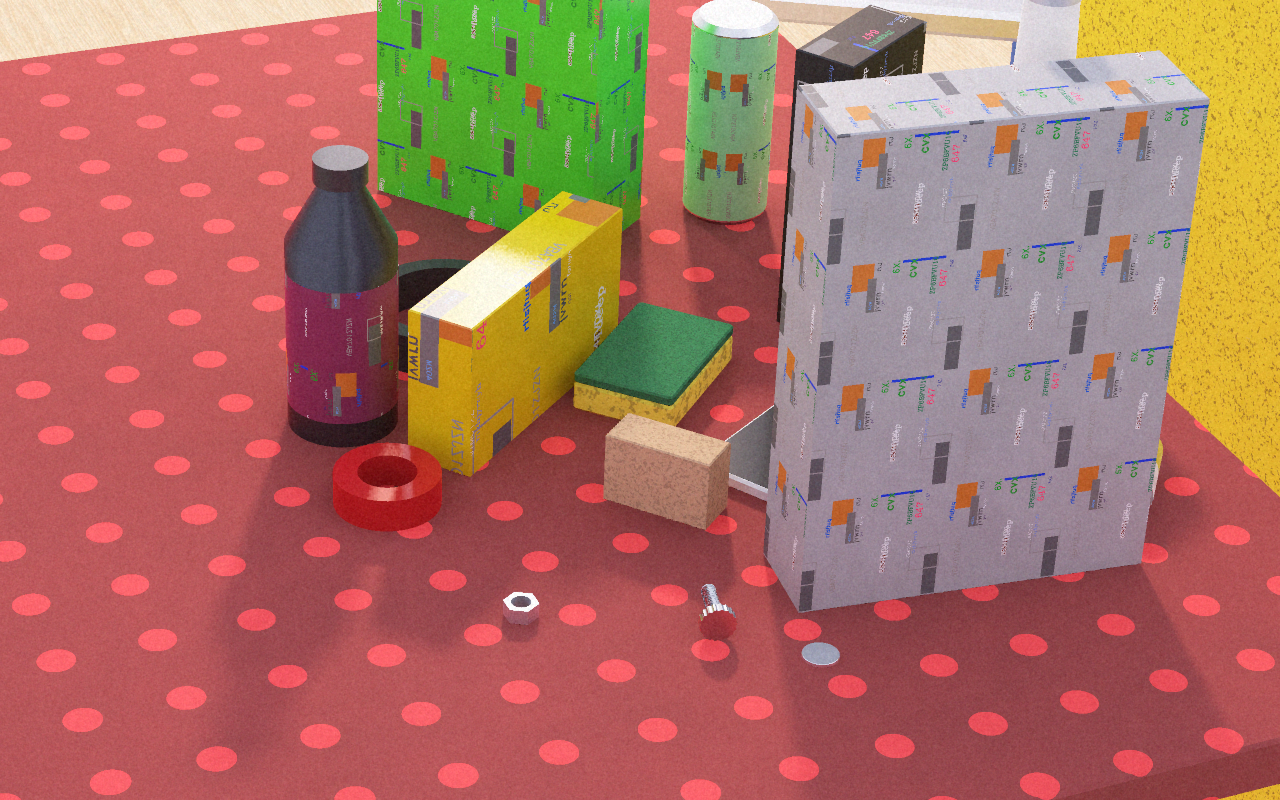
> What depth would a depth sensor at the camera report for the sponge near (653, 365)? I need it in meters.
1.75
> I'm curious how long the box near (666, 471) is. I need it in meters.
0.07
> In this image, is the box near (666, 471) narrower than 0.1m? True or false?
True
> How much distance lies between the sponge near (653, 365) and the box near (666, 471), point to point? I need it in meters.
0.12
